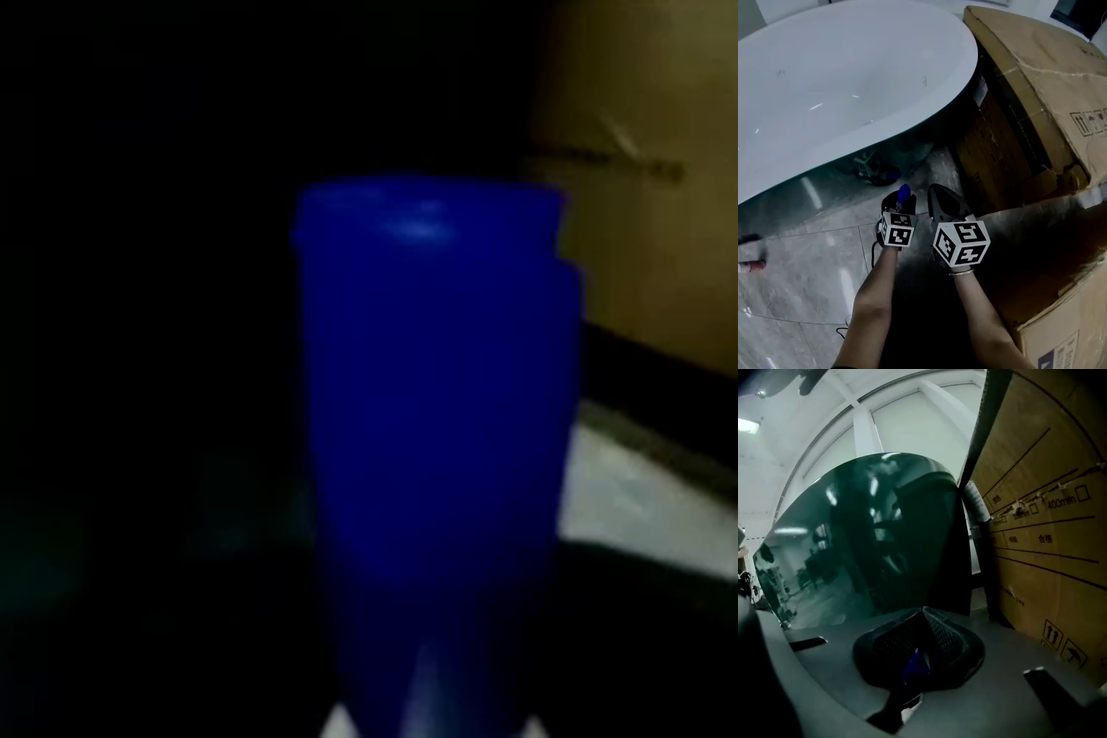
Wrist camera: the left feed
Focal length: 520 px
Question: Pixel (x=632, y=308) — depth (m)?
Answer: roughly 0.267 m

Question: How far is pixel (x=642, y=115) from me, looking through this camera (m)?
Answer: roughly 0.221 m

Question: Give me the range from the camera to pixel (x=674, y=35). Give it in m.
Answer: roughly 0.192 m

Question: Which has more distance from the camera: pixel (x=632, y=316) or pixel (x=664, y=5)?
Answer: pixel (x=632, y=316)

Question: Distance of pixel (x=670, y=522) from the lens (m)?
Answer: roughly 0.249 m

